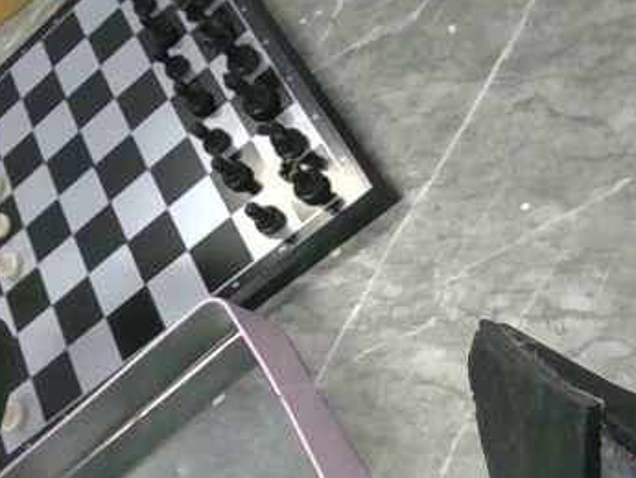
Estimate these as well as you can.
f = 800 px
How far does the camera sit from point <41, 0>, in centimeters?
About 59.1 centimeters.
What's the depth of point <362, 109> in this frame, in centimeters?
I'd estimate 43.3 centimeters.
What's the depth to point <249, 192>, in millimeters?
The camera is 430 millimeters from point <249, 192>.
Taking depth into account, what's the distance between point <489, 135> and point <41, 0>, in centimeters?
Somewhere around 37.5 centimeters.
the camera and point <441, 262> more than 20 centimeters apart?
yes
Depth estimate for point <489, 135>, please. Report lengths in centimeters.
That's 39.5 centimeters.
